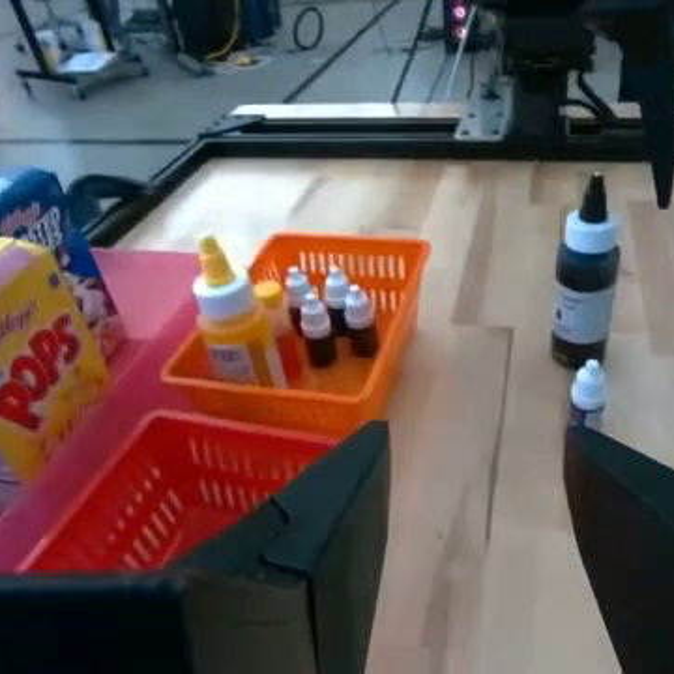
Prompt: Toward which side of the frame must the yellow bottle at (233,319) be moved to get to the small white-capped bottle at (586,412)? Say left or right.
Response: right

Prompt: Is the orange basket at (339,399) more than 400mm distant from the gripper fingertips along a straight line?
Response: no

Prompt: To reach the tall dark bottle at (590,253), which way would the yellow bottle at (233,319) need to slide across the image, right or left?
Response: right

